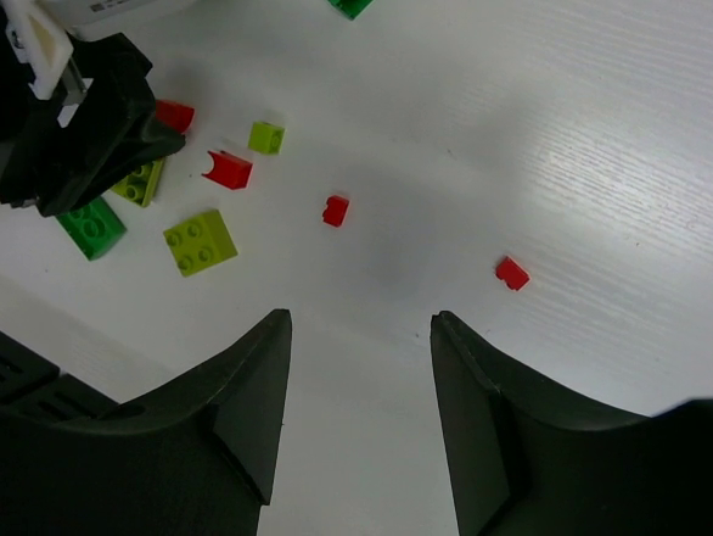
Q: Give the along-axis distance from the fingertip plane to the small red lego at (231, 171). (Unit: mm) Number only.
A: 137
Q: Sideways adjustment for the green brick at (198, 243) (mm)?
A: left by 99
Q: Is the small red lego at (231, 171) on the gripper's right or left side?
A: left
Q: I'd like the distance from the camera to the green brick at (198, 243). (Unit: mm) Number only.
A: 288
